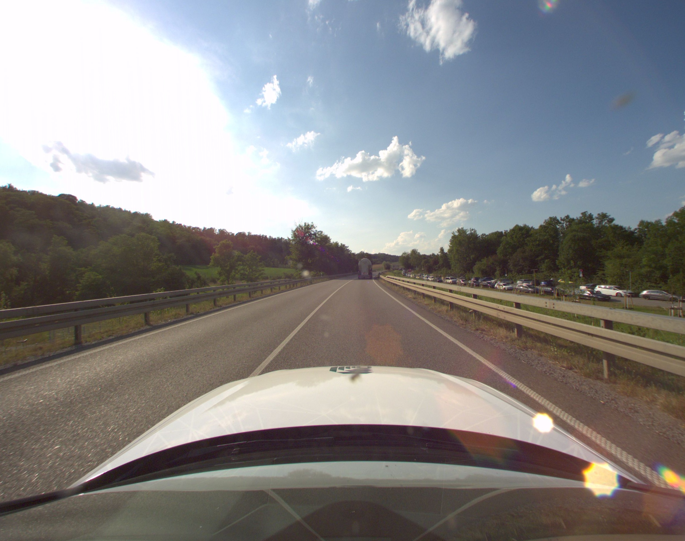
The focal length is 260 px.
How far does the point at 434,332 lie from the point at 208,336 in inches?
206

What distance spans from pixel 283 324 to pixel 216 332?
1708mm

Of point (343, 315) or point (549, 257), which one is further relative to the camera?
point (549, 257)

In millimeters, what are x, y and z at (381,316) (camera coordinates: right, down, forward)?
(1102, 1510, 8342)

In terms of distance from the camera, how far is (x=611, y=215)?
75.7 meters

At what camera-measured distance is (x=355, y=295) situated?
15205 millimetres

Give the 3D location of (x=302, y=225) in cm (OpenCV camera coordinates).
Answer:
(-998, -962, 5767)

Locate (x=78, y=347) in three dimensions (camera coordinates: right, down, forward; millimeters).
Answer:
(-5404, 1552, 5154)

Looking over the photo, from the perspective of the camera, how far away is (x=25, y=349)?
5.55 m

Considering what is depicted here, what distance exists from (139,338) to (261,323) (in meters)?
2.72

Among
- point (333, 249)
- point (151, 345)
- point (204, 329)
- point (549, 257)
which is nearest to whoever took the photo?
point (151, 345)

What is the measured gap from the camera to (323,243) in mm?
63590

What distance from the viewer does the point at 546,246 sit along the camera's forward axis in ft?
241

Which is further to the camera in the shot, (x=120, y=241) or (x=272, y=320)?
(x=120, y=241)

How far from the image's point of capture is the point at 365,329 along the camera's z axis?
6362 mm

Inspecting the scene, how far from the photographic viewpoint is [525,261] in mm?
75474

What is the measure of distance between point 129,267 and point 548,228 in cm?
12683

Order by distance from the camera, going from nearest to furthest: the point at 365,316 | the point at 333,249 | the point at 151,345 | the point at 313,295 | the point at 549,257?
the point at 151,345 → the point at 365,316 → the point at 313,295 → the point at 333,249 → the point at 549,257

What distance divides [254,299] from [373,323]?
29.4 feet

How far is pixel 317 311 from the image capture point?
30.8 ft

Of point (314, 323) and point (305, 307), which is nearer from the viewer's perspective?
point (314, 323)

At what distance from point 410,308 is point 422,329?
3.77m

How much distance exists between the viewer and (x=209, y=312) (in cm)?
970
